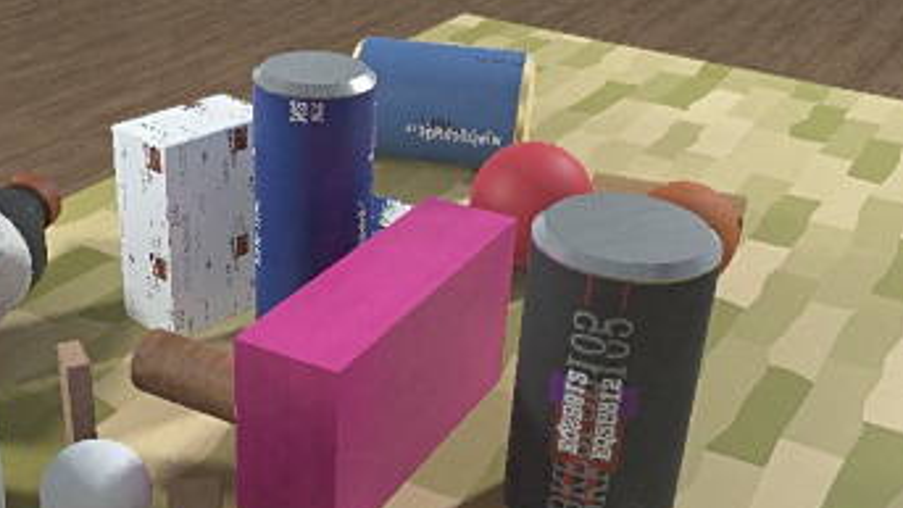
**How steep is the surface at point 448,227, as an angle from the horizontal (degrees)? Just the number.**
0

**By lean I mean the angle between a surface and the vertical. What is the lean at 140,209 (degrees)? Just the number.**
0

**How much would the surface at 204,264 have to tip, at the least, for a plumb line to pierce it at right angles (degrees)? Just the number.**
90

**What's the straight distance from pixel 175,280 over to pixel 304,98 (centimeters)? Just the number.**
11.5

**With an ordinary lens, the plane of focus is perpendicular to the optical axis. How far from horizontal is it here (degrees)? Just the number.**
64

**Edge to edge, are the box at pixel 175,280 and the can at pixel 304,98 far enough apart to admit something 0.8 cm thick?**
yes

